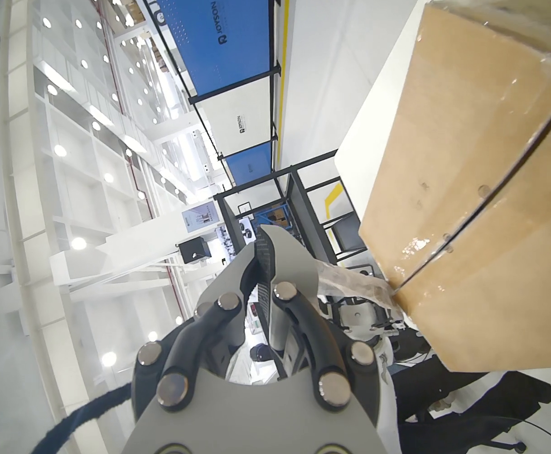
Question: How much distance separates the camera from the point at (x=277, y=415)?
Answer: 5.1cm

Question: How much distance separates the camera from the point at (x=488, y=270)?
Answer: 17.6cm

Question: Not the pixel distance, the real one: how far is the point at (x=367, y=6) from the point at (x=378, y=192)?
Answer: 146.3cm

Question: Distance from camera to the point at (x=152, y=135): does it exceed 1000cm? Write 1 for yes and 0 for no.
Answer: 0

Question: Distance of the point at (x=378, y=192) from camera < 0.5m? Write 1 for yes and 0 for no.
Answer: 1

